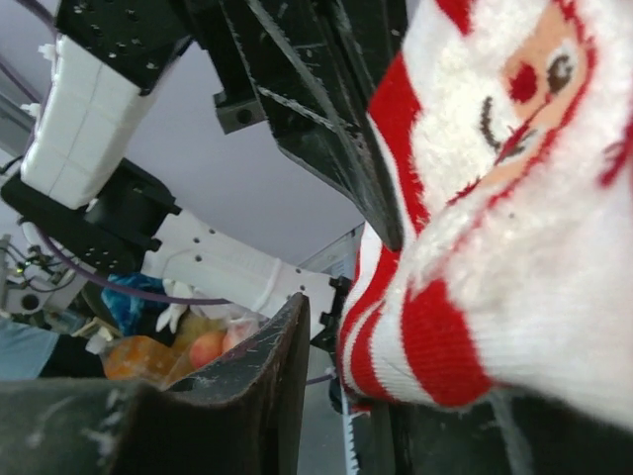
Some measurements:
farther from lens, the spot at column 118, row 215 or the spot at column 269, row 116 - the spot at column 118, row 215
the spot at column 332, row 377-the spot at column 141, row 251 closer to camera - the spot at column 141, row 251
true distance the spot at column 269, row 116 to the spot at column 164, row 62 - 123 millimeters
